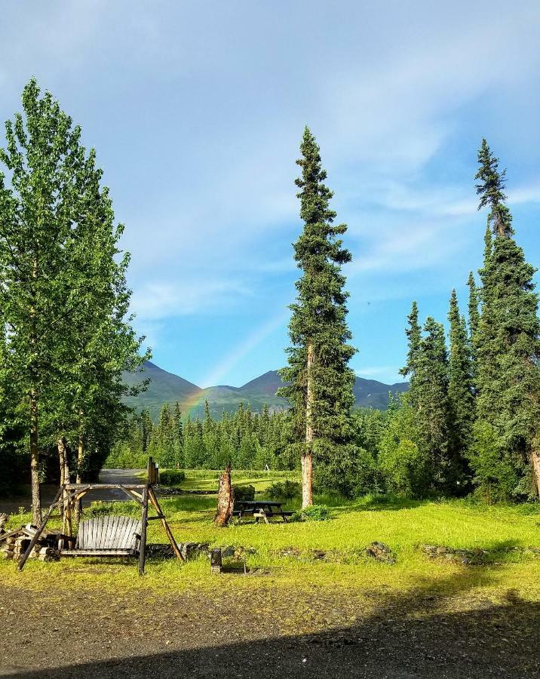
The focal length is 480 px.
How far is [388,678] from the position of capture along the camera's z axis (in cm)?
623

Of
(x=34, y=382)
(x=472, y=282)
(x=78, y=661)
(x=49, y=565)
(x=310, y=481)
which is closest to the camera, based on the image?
(x=78, y=661)

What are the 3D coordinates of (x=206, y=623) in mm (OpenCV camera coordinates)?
(-1115, 4966, 8383)

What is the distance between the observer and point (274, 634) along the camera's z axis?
25.8 ft

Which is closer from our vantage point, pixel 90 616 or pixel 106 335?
pixel 90 616

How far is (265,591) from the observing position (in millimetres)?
10438

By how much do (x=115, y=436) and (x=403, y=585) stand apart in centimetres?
1587

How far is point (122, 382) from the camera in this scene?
2517cm

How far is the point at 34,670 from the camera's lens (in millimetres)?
6422

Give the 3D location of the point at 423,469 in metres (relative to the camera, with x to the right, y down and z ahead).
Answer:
(14.20, 12.04, 44.34)

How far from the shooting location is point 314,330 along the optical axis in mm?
28234

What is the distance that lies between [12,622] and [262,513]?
14295 mm

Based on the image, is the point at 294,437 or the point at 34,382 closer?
the point at 34,382

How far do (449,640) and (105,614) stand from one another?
6053 mm

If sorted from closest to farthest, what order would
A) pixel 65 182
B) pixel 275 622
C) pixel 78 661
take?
1. pixel 78 661
2. pixel 275 622
3. pixel 65 182

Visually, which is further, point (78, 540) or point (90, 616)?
point (78, 540)

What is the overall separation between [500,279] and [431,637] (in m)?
30.3

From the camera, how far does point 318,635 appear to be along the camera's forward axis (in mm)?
7805

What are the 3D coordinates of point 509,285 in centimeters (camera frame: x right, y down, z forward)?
(1647, -371, 3297)

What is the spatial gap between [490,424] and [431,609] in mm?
32243

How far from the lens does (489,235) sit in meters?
37.1

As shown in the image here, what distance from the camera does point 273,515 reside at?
24.3 metres

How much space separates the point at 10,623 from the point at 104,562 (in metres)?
5.34
